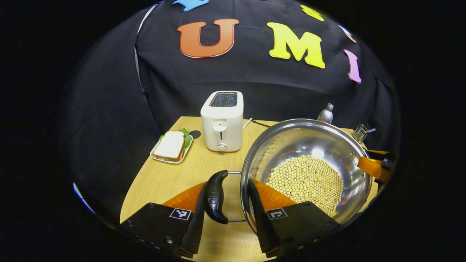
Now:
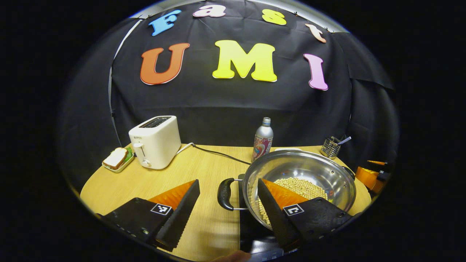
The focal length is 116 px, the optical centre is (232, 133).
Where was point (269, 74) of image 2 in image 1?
[319, 61]
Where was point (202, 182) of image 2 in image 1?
hidden
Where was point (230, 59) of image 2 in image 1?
[285, 41]
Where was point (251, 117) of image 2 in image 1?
[304, 97]
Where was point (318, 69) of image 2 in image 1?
[354, 64]
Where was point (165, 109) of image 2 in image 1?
[217, 83]
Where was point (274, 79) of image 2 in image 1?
[323, 66]
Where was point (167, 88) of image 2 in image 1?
[217, 62]
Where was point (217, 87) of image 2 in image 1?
[273, 65]
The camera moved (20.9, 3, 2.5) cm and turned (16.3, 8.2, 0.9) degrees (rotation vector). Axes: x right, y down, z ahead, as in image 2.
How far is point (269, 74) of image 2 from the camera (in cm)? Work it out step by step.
In image 1: (319, 61)
Lens distortion: too large to triangulate
Depth ≈ 53.3 cm
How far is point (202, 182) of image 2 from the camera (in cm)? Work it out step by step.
In image 1: hidden, so can't triangulate
Depth ≈ 31.2 cm
